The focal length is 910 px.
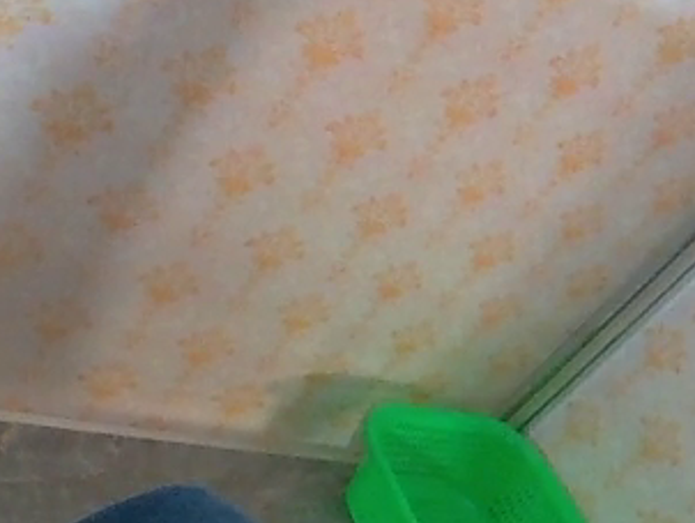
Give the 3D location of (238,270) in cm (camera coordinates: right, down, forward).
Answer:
(-9.4, 0.8, 76.9)

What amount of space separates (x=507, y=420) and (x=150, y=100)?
24.77 inches

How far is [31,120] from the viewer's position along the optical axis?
0.60 m

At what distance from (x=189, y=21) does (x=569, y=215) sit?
1.412ft

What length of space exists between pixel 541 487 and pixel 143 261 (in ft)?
1.73

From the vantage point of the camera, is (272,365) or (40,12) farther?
(272,365)

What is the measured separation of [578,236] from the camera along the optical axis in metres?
0.90

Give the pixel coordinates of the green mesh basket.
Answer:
(475, 514)

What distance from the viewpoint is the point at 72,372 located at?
782 millimetres

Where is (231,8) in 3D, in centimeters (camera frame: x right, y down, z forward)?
(-7.7, -16.7, 59.7)

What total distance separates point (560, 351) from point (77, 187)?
0.59 metres

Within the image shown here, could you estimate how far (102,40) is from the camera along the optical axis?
22.79 inches

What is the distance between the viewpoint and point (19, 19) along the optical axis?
1.804 ft

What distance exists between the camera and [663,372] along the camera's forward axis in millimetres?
956

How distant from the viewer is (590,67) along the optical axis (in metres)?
0.75

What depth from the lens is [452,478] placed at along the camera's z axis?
3.378 feet

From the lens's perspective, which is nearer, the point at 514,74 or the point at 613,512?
the point at 514,74

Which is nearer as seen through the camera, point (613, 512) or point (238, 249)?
point (238, 249)
